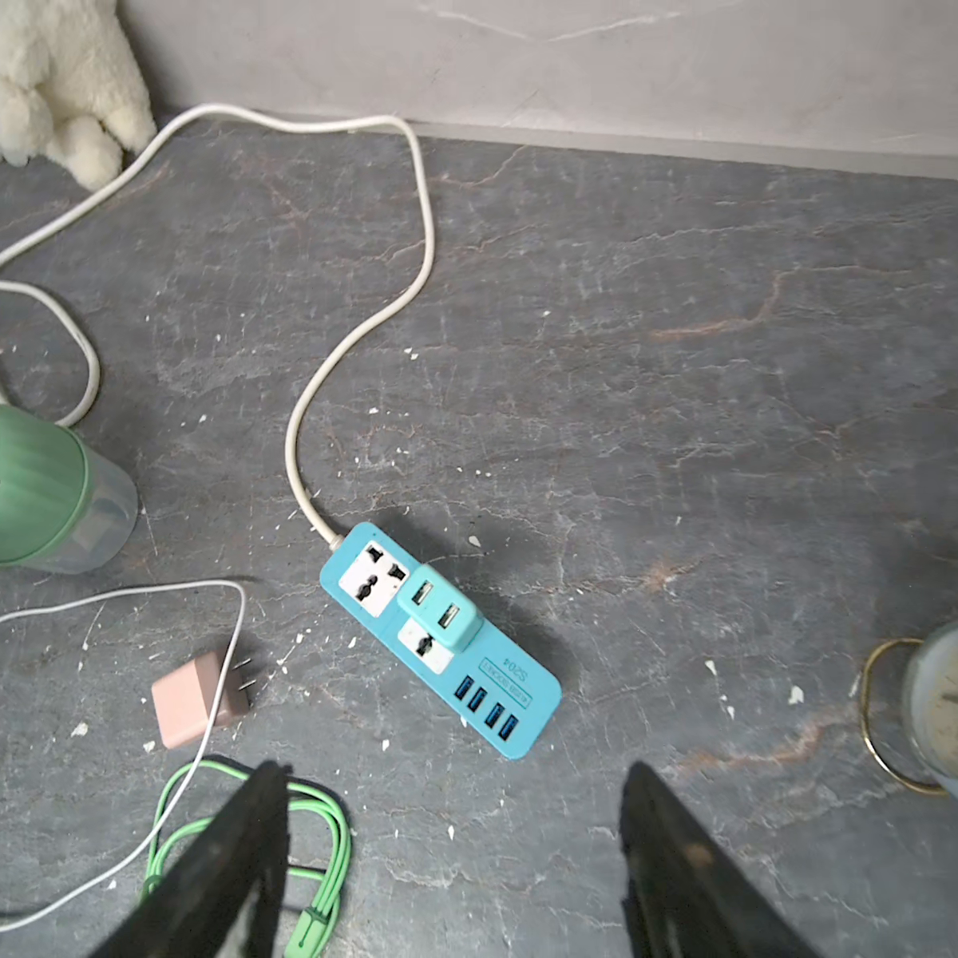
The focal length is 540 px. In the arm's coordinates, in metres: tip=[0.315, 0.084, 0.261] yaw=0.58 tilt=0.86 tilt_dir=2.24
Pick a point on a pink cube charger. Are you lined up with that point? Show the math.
Pink cube charger: pixel (187, 690)
Where the gripper would land, going straight down: (502, 739)
Error right in the image: about -0.191 m
Error up in the image: about 0.024 m
Image right, in the arm's axes = (cos(yaw), sin(yaw)) = (cos(0.58), sin(0.58)) = (0.836, 0.548)
Image up, in the arm's axes = (-sin(yaw), cos(yaw)) = (-0.548, 0.836)
Move = error right * image right + error up * image up = -0.191 * (0.836, 0.548) + 0.024 * (-0.548, 0.836) = (-0.173, -0.085) m
Target = tip + move = (0.315, 0.084) + (-0.173, -0.085) = (0.142, -0.001) m
Distance to move = sqrt((-0.173)^2 + (-0.085)^2) = 0.193 m
Lined up (within 0.02 m)? 0.193 >= 0.02, so no
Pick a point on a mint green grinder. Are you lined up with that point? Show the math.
Mint green grinder: pixel (5, 490)
Where the gripper would land, going straight down: (502, 739)
Error right in the image: about -0.270 m
Error up in the image: about 0.117 m
Image right, in the arm's axes = (cos(yaw), sin(yaw)) = (cos(0.58), sin(0.58)) = (0.836, 0.548)
Image up, in the arm's axes = (-sin(yaw), cos(yaw)) = (-0.548, 0.836)
Move = error right * image right + error up * image up = -0.270 * (0.836, 0.548) + 0.117 * (-0.548, 0.836) = (-0.290, -0.050) m
Target = tip + move = (0.315, 0.084) + (-0.290, -0.050) = (0.025, 0.034) m
Distance to move = sqrt((-0.290)^2 + (-0.050)^2) = 0.294 m
Lined up (within 0.02 m)? 0.294 >= 0.02, so no
